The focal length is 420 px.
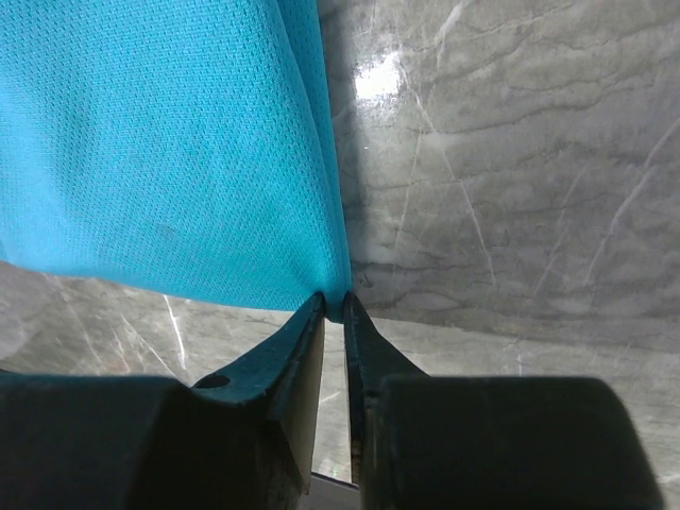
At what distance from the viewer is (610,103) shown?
0.081m

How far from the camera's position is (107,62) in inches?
4.07

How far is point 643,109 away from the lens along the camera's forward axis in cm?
7.9

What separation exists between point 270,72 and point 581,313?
0.103 m

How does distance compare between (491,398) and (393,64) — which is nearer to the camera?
(491,398)

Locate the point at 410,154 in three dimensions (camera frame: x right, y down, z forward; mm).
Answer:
(15, -24, 103)

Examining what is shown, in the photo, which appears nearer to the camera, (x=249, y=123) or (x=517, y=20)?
(x=517, y=20)

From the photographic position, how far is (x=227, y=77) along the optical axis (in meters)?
0.096

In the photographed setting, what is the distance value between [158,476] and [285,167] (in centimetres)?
8.0

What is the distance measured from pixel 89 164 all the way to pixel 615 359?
0.170 meters

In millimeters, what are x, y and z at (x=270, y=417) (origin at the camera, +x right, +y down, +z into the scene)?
(-14, 29, 74)

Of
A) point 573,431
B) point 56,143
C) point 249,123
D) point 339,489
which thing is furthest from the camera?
point 339,489

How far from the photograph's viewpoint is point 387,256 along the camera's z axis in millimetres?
129

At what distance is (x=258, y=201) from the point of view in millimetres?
118

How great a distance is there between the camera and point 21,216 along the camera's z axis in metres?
0.158

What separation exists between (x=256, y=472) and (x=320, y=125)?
0.076 meters

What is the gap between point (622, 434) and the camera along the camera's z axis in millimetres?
31
